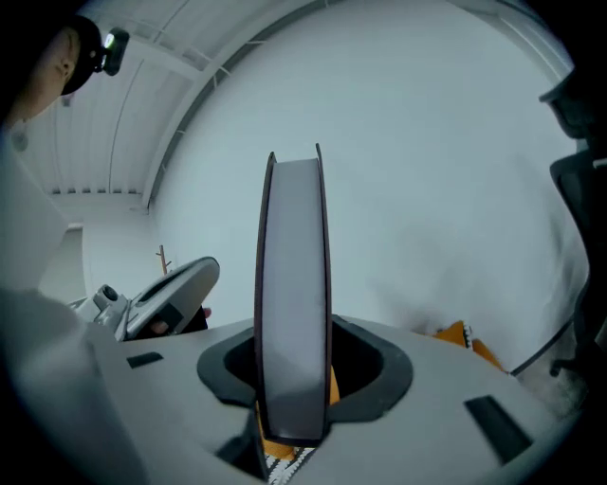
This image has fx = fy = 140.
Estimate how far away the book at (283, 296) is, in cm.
8.3
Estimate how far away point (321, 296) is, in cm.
8.0
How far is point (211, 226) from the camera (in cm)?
74.7
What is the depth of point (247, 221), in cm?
62.8
